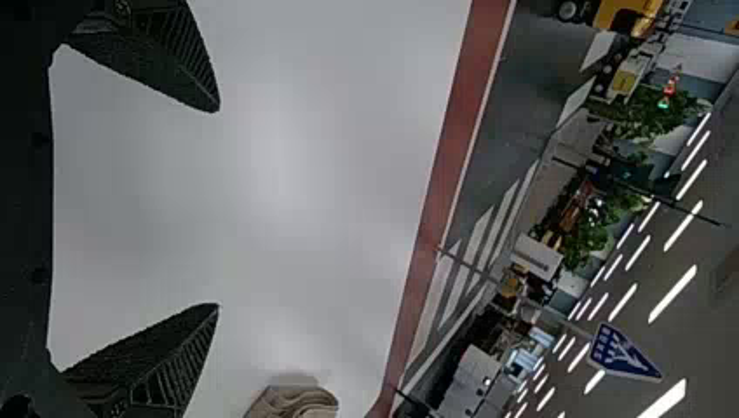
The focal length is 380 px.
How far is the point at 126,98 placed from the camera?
201 millimetres

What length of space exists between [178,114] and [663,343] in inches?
242.54

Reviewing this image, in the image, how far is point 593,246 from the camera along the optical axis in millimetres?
8686

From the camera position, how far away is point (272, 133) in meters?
0.297

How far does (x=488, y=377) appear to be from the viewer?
23.426 ft

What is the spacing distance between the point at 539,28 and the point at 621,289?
244.40 inches

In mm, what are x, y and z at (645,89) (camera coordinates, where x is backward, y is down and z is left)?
(-7888, -2491, -5828)

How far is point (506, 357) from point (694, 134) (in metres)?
6.634

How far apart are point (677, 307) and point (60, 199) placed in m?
6.523

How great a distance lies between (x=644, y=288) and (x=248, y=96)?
7875 millimetres

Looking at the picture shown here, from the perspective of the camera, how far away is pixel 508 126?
373.7 cm

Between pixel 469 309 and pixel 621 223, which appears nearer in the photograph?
pixel 469 309

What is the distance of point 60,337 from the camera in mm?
233

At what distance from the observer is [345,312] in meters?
0.581

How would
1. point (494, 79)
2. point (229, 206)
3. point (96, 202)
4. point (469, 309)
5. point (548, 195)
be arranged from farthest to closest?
point (548, 195) → point (469, 309) → point (494, 79) → point (229, 206) → point (96, 202)

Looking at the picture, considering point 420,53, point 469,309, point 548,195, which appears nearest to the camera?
point 420,53

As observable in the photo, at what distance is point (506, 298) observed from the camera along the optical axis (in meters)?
7.695

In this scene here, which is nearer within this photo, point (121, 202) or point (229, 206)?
point (121, 202)

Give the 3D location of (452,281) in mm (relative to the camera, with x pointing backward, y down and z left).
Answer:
(-4719, 923, -1031)

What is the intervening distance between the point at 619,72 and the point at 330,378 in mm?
8280

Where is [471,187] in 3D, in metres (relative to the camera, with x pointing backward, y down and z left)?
(-3.659, -0.196, -0.985)

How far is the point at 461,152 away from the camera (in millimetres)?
3078

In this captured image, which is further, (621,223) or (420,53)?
(621,223)
